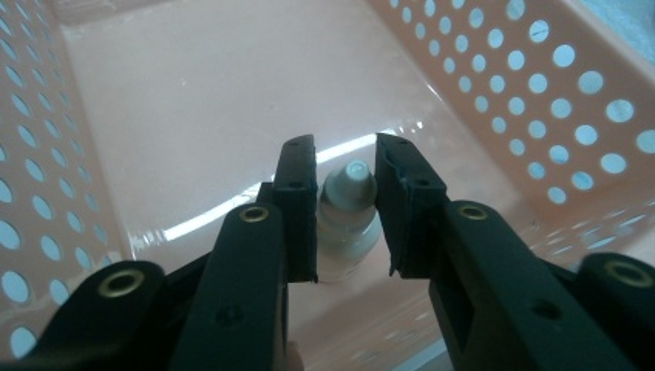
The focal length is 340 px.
Which of point (8, 258) or the pink perforated basket at (539, 76) is the shorter distance from the camera?
A. the pink perforated basket at (539, 76) B. point (8, 258)
B
How far does the camera sit from the small white bottle at (348, 209)?
A. 10.2 centimeters B. 5.1 centimeters
A
From where this photo was taken, how far away is point (518, 228)?
A. 35.0 centimeters B. 17.5 centimeters C. 8.7 centimeters
B
Which is at less depth: point (271, 33) or point (359, 340)?
A. point (271, 33) B. point (359, 340)
B
Depth to point (424, 64), please.
A. 12.3 centimeters B. 7.2 centimeters C. 20.9 centimeters
C
Is point (223, 133) out past 37 centimeters from the camera?
A. No B. Yes
A
So how far away from us is point (447, 150) in this picture?
A. 19.2 centimeters B. 13.3 centimeters
A
